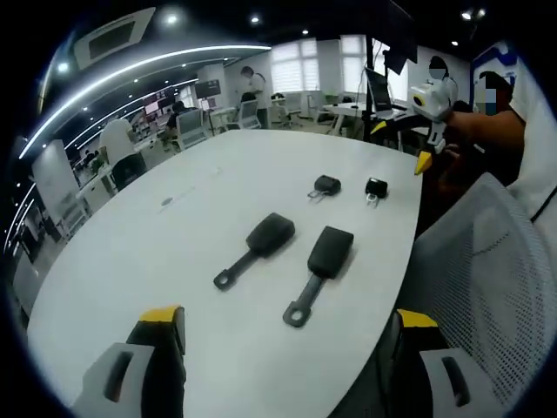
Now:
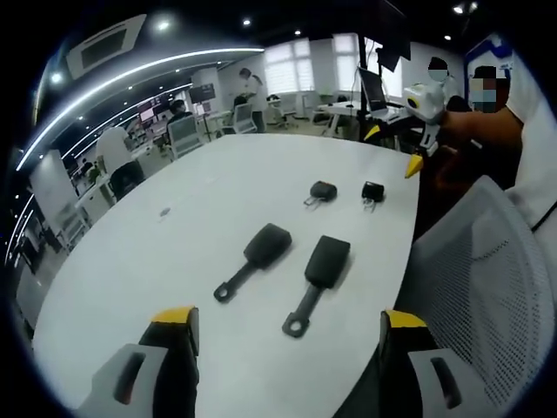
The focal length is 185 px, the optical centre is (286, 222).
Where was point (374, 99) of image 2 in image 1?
[380, 102]
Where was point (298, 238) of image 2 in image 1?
[302, 228]
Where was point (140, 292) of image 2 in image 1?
[138, 279]
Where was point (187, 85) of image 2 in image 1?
[193, 80]
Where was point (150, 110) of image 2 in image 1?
[155, 103]
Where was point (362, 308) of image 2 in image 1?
[365, 300]
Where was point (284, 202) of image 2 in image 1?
[287, 194]
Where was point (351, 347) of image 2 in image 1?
[353, 338]
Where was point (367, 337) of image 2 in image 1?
[369, 331]
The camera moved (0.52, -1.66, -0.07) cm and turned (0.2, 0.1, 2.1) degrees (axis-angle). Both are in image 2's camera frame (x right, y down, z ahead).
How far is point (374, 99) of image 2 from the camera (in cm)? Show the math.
In image 1: (380, 102)
Lens distortion: too large to triangulate
Depth by eye ≈ 65.5 cm
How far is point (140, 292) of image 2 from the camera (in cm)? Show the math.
In image 1: (138, 279)
Lens distortion: too large to triangulate
Depth by eye ≈ 26.3 cm
